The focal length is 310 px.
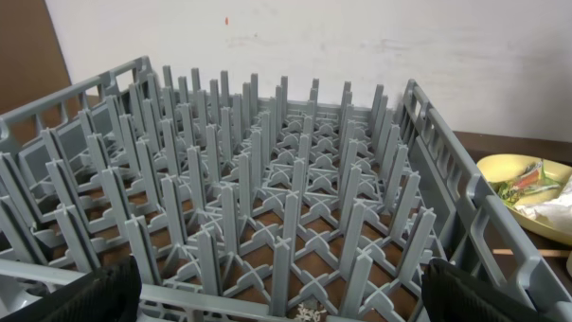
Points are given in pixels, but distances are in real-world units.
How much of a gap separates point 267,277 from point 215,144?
0.161m

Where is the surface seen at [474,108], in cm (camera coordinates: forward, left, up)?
(55.9, -34.3, 9.6)

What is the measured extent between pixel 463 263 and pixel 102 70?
2.279 feet

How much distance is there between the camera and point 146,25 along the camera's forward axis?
22.31 inches

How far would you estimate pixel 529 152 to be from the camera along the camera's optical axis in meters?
0.524

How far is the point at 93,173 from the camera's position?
39.6 cm

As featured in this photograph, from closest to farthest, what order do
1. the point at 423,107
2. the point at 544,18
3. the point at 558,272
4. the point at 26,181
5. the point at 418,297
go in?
the point at 418,297 → the point at 558,272 → the point at 26,181 → the point at 423,107 → the point at 544,18

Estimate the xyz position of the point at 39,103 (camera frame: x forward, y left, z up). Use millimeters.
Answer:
(355, 290, 67)

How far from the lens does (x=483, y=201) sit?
249 millimetres

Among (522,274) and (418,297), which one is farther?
(418,297)

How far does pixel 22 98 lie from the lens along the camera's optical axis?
1.768 feet

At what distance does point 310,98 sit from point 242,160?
28.9cm

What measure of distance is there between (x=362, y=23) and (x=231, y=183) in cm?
35.3

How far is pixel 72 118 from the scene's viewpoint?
0.421 meters

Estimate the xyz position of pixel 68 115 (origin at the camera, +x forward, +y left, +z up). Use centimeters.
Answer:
(39.8, 28.5, 6.0)

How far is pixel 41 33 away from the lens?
56.7 cm

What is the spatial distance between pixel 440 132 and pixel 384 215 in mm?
115

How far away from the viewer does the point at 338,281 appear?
0.278 metres

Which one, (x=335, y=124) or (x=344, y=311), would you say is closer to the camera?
(x=344, y=311)

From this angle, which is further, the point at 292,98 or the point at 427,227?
the point at 292,98

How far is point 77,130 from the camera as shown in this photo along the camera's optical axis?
0.408 metres

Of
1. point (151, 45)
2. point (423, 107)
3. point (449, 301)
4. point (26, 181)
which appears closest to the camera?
point (449, 301)

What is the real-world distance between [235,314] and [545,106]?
0.644m
